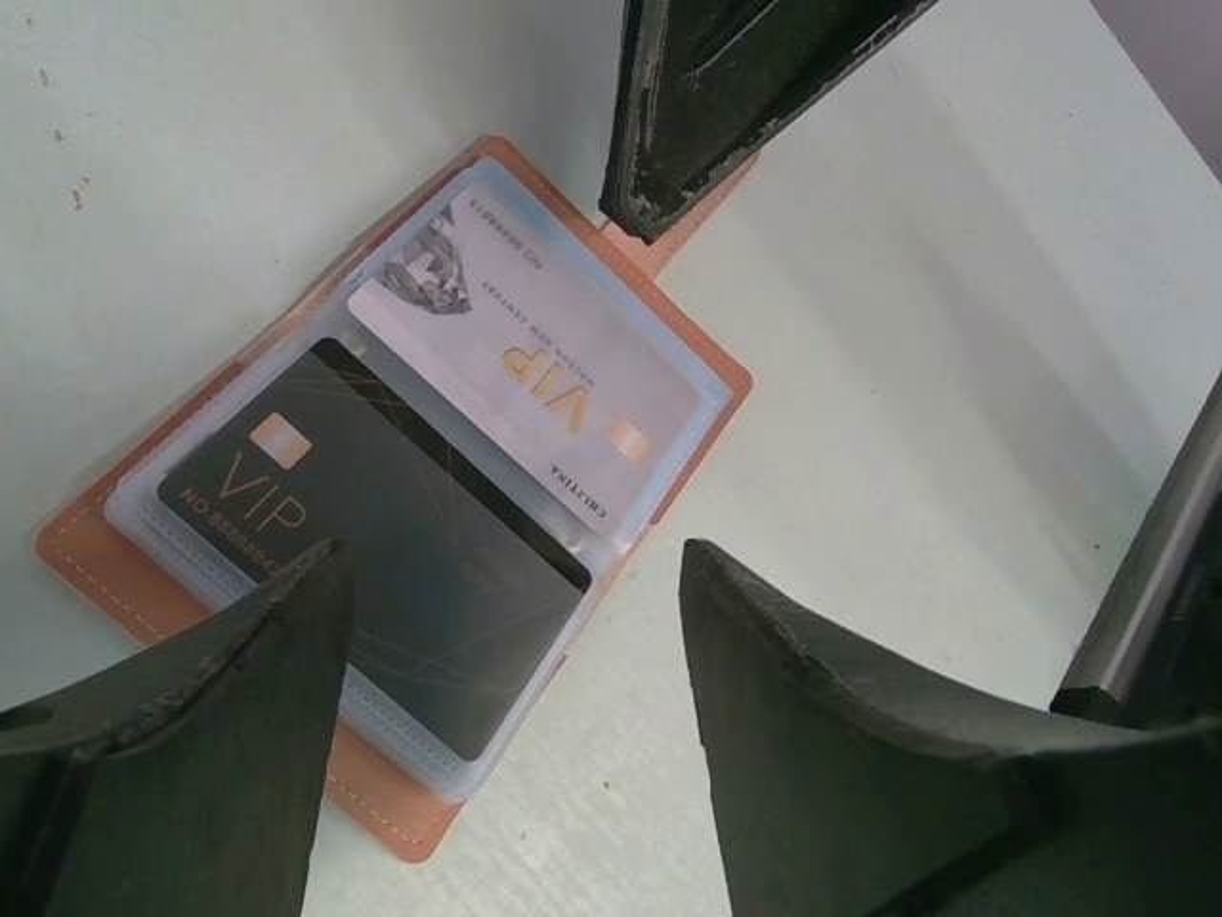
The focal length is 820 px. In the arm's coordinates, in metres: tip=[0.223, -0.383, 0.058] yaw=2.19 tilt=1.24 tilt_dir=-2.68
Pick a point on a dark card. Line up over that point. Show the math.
Dark card: pixel (325, 467)
Where the gripper would land: (449, 590)
Error right in the image ≈ -0.029 m
Error up in the image ≈ 0.024 m
Image right, in the arm's axes = (cos(yaw), sin(yaw)) = (cos(2.19), sin(2.19)) = (-0.580, 0.814)
Image up, in the arm's axes = (-sin(yaw), cos(yaw)) = (-0.814, -0.580)
Move = error right * image right + error up * image up = -0.029 * (-0.580, 0.814) + 0.024 * (-0.814, -0.580) = (-0.003, -0.038) m
New position = tip + move = (0.223, -0.383) + (-0.003, -0.038) = (0.220, -0.421) m
Length of the move = sqrt((-0.003)^2 + (-0.038)^2) = 0.038 m
Already lined up (within 0.02 m)? 0.038 >= 0.02, so no
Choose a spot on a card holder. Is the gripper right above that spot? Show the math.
Card holder: pixel (88, 549)
Where the gripper would land: (449, 590)
Error right in the image ≈ -0.073 m
Error up in the image ≈ 0.005 m
Image right, in the arm's axes = (cos(yaw), sin(yaw)) = (cos(2.19), sin(2.19)) = (-0.580, 0.814)
Image up, in the arm's axes = (-sin(yaw), cos(yaw)) = (-0.814, -0.580)
Move = error right * image right + error up * image up = -0.073 * (-0.580, 0.814) + 0.005 * (-0.814, -0.580) = (0.038, -0.062) m
New position = tip + move = (0.223, -0.383) + (0.038, -0.062) = (0.261, -0.445) m
Length of the move = sqrt(0.038^2 + (-0.062)^2) = 0.073 m
Lined up (within 0.02 m)? 0.073 >= 0.02, so no
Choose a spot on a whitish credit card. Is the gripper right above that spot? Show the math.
Whitish credit card: pixel (510, 329)
Where the gripper would land: (449, 590)
Error right in the image ≈ 0.015 m
Error up in the image ≈ 0.067 m
Image right, in the arm's axes = (cos(yaw), sin(yaw)) = (cos(2.19), sin(2.19)) = (-0.580, 0.814)
Image up, in the arm's axes = (-sin(yaw), cos(yaw)) = (-0.814, -0.580)
Move = error right * image right + error up * image up = 0.015 * (-0.580, 0.814) + 0.067 * (-0.814, -0.580) = (-0.063, -0.027) m
New position = tip + move = (0.223, -0.383) + (-0.063, -0.027) = (0.160, -0.410) m
Length of the move = sqrt((-0.063)^2 + (-0.027)^2) = 0.069 m
Lined up (within 0.02 m)? 0.069 >= 0.02, so no
